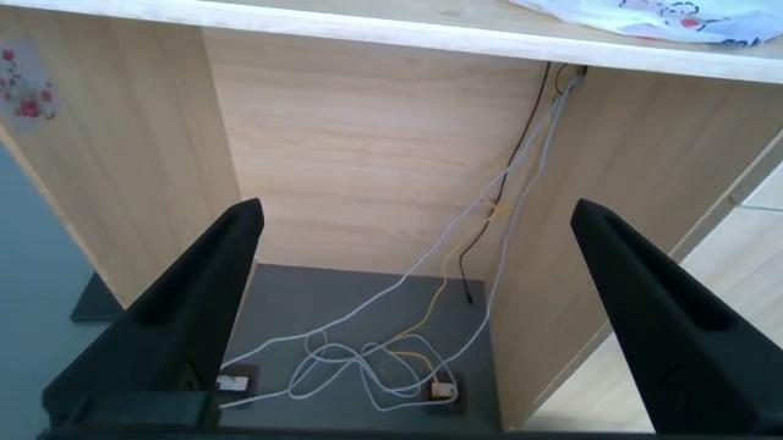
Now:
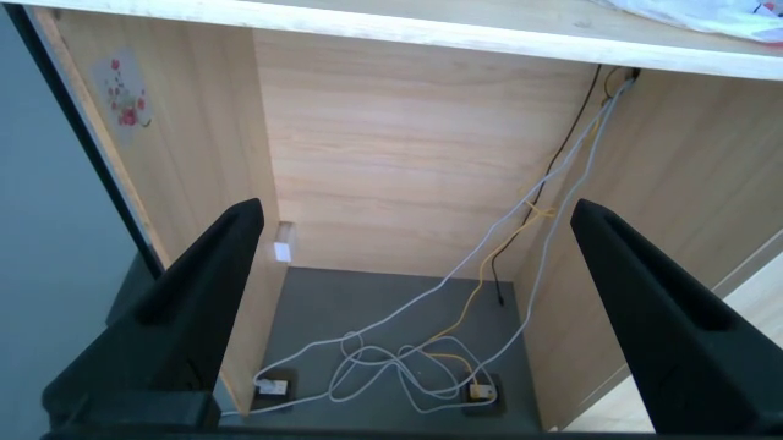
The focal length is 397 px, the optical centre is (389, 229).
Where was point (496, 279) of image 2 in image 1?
[463, 277]
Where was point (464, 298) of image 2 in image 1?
[430, 296]
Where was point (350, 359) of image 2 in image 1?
[313, 356]
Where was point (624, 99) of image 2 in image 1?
[574, 95]
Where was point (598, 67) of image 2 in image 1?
[548, 64]
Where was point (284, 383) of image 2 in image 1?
[245, 379]
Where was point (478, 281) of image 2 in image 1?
[443, 279]
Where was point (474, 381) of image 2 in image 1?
[434, 380]
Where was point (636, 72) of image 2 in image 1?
[584, 69]
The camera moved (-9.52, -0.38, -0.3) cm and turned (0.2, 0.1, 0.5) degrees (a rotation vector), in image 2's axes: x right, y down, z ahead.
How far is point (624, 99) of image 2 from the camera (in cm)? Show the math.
In image 1: (574, 95)
Lens distortion: small
Corrected for the turn = (574, 95) rotated by (-0.2, -0.1, -0.5) degrees = (572, 95)
Parallax in x = 572 − 624 = -52 px
Pixels from centre = 572 − 389 = 183 px
Depth = (focal length × move right − pixels from centre × move ahead) ÷ parallax = (397 × (-9.52) − 183 × (-0.3)) ÷ (-52) = (-3779.44 − (-54.9)) ÷ (-52) = -3724.54 ÷ (-52) = 71.6 cm
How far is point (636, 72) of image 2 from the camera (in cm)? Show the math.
In image 1: (584, 69)
Lens distortion: small
Corrected for the turn = (584, 69) rotated by (-0.2, -0.1, -0.5) degrees = (581, 69)
Parallax in x = 581 − 636 = -55 px
Pixels from centre = 581 − 389 = 192 px
Depth = (focal length × move right − pixels from centre × move ahead) ÷ parallax = (397 × (-9.52) − 192 × (-0.3)) ÷ (-55) = (-3779.44 − (-57.6)) ÷ (-55) = -3721.84 ÷ (-55) = 67.7 cm
